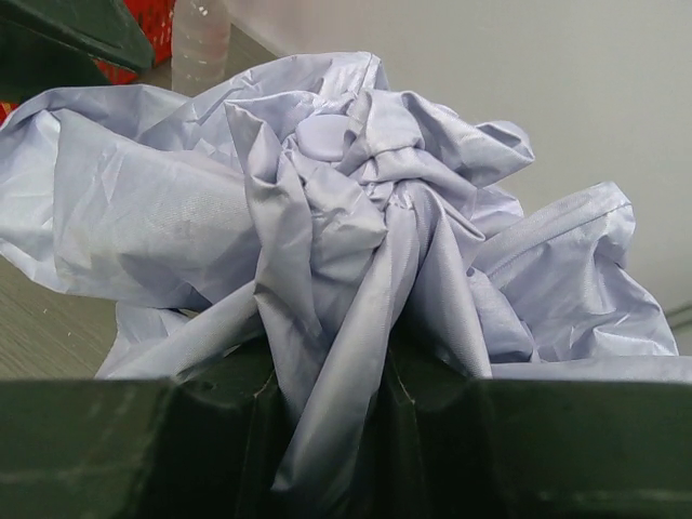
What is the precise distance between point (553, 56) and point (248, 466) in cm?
63.3

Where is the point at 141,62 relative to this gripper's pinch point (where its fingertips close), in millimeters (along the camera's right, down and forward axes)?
(-85, -102, 29)

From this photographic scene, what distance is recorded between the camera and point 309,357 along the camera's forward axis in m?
0.083

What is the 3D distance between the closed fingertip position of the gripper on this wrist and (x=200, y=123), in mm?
92

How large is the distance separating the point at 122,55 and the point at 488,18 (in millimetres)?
529

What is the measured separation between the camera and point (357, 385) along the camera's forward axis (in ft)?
0.247

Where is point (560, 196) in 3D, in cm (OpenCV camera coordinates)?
(33.5, -9.9, 66.3)

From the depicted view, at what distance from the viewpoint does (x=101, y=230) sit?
122mm

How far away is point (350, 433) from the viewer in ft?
0.250

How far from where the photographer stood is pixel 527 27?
54.1cm

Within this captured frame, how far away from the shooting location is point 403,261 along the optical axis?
0.278 ft

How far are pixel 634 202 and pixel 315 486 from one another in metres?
0.690

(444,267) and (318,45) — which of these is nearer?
(444,267)

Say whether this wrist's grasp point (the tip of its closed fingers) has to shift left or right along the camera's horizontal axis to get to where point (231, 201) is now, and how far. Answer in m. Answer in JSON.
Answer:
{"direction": "left", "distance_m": 0.026}

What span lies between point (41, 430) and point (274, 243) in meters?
0.052

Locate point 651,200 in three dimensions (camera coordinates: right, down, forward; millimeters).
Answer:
(430, -83, 593)

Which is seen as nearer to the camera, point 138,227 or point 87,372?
point 138,227

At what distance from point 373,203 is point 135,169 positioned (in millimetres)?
77

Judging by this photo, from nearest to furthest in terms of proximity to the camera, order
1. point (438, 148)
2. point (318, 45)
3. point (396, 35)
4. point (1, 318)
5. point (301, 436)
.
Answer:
point (301, 436) → point (438, 148) → point (1, 318) → point (396, 35) → point (318, 45)

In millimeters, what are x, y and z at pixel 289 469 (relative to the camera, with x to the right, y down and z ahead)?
(-10, 37, 74)

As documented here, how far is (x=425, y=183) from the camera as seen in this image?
94 millimetres

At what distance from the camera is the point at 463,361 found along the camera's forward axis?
0.082 meters

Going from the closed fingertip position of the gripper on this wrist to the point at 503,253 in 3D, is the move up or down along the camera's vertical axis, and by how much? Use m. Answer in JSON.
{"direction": "up", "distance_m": 0.019}

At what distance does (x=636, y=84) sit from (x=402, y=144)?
580 mm

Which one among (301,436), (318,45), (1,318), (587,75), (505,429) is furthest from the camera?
(318,45)

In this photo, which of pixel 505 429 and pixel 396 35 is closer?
pixel 505 429

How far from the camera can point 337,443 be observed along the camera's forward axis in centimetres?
7.6
